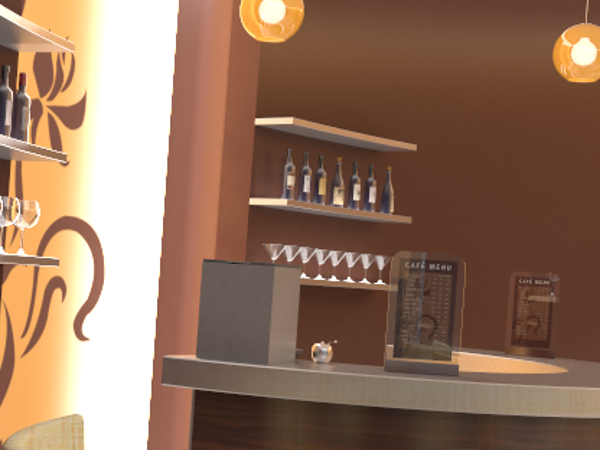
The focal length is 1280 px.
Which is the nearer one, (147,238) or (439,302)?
(439,302)

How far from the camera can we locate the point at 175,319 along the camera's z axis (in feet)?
26.8

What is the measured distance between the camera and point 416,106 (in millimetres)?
8395

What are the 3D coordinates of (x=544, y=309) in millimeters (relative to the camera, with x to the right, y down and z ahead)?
(1179, 414, 6414)

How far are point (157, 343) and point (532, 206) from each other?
282 cm

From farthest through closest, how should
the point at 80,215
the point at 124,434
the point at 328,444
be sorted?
the point at 124,434
the point at 80,215
the point at 328,444

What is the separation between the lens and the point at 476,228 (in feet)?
28.9

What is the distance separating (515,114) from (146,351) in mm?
3140

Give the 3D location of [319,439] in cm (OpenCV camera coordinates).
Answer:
(6, 70, 421)

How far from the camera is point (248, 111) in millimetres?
7189

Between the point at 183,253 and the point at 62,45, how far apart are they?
330cm

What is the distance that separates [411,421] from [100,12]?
3.68m

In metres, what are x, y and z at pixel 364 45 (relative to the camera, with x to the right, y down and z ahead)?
(0.38, -1.10, 8.01)

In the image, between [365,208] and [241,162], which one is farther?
[365,208]

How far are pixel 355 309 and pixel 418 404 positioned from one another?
383 centimetres

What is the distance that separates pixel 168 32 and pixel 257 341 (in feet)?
12.5

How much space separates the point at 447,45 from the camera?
28.2ft

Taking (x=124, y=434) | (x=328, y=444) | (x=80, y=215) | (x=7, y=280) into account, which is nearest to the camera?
(x=328, y=444)

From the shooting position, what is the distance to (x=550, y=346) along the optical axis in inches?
251

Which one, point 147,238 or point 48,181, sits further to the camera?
point 147,238

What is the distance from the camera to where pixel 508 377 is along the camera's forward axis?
4.63m

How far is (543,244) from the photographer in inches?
362

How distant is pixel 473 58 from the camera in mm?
8771
